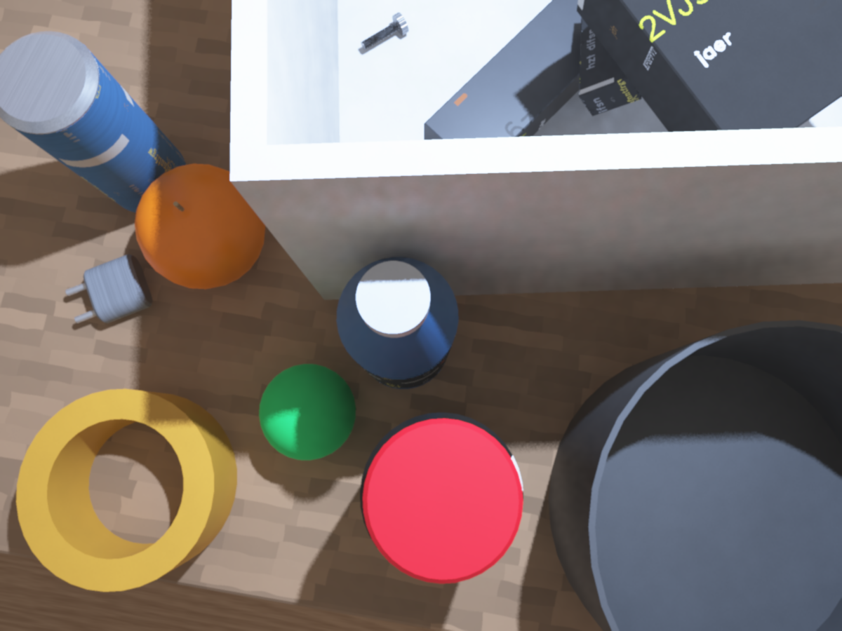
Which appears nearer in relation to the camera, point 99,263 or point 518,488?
point 518,488

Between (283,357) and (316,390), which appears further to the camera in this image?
(283,357)

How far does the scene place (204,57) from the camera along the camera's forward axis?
46.9 centimetres

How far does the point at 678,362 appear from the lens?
43.2cm

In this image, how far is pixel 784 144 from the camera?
0.745 feet

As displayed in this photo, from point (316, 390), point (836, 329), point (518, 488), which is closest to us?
point (518, 488)

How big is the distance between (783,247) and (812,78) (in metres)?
0.084

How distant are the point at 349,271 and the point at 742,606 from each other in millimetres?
309

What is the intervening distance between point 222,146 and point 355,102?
3.75 inches

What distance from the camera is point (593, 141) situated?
227mm

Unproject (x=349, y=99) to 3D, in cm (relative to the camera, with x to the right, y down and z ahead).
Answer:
(-4.9, -14.7, 46.1)

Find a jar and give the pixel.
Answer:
(441, 498)

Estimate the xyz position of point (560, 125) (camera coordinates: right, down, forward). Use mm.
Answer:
(95, -128, 458)

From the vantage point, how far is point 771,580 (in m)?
0.411

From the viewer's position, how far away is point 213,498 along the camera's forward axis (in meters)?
0.378

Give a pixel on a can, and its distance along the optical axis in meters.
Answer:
(82, 116), 0.325 meters

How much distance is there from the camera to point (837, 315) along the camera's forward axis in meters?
0.441

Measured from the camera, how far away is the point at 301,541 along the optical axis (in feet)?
1.374

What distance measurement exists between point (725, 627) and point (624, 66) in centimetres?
33.2
